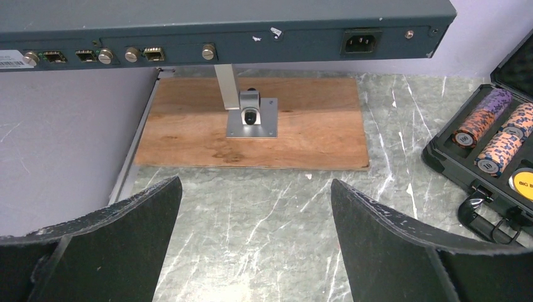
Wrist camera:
Ignoring sideways offset, the wooden board at (318, 143) is ahead of the fingertips along the gripper's axis by 261 mm.
Relative to the gripper, the case at (449, 158) is on the right.
In this image, the depth of the metal bracket at (252, 110) is roughly 500 mm.
Compared with the fingertips, the metal bracket at (252, 110) sits off to the side by 21 mm to the left.
